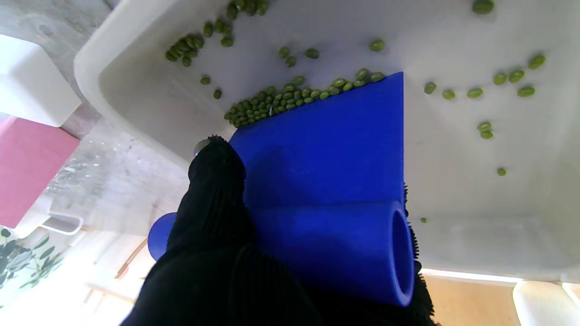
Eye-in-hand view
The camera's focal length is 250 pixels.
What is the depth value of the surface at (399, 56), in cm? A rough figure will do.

Maybe 12 cm.

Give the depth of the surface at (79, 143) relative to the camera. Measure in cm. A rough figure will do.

About 28 cm from the camera.

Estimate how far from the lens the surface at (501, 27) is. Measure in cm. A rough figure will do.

About 10 cm from the camera.

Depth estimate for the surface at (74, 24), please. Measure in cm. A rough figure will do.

14 cm.

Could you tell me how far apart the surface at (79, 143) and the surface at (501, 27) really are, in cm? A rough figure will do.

That's roughly 36 cm.

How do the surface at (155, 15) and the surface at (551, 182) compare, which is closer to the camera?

Should be the surface at (155, 15).

